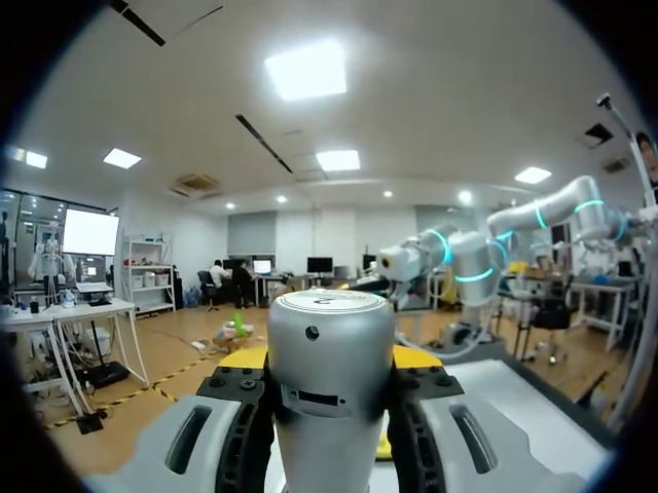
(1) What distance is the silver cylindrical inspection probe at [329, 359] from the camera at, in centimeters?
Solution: 6.6 centimeters
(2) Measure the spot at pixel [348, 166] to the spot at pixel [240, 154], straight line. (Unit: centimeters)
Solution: 170.2 centimeters
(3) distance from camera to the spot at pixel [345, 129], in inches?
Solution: 91.7 inches
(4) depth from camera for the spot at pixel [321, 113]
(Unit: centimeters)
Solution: 199.6 centimeters
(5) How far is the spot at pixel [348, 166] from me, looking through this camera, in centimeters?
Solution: 333.4 centimeters
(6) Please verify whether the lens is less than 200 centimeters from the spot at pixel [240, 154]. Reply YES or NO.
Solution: NO
